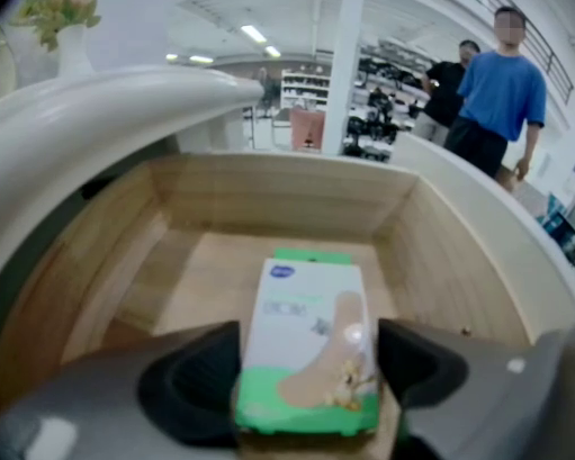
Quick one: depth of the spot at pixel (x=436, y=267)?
~9 cm

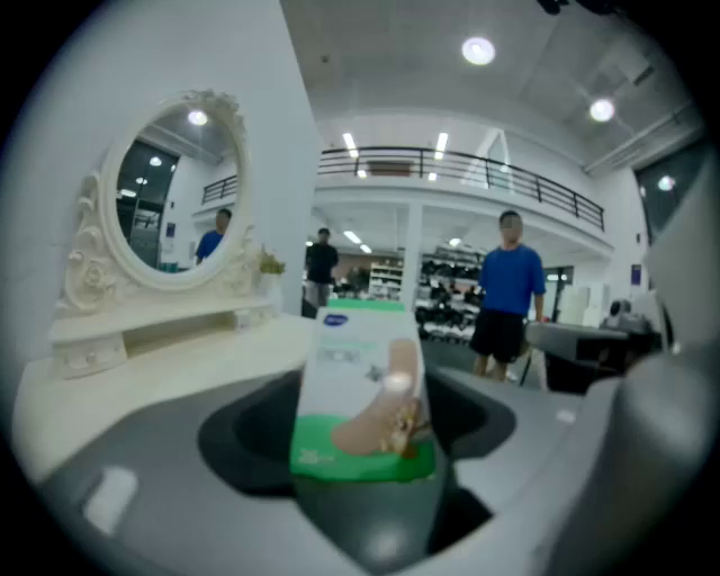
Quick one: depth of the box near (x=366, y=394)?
~8 cm

